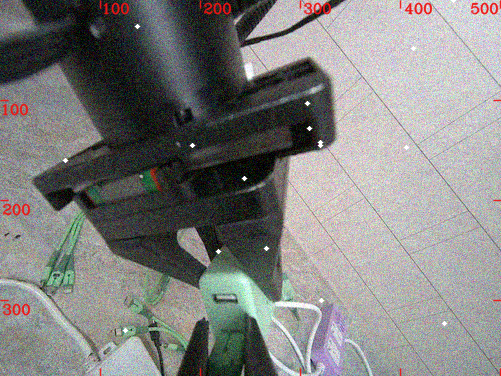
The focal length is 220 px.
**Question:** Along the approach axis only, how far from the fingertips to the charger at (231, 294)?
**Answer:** 0.3 inches.

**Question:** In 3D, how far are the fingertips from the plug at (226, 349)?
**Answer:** 0.8 inches.

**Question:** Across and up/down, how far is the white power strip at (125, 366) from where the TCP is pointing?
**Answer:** Left: 3.6 inches and down: 4.9 inches.

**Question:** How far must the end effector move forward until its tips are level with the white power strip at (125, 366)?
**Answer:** 2.3 inches.

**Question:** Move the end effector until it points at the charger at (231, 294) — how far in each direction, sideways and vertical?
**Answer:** Right: 0.1 inches and up: 0.5 inches.

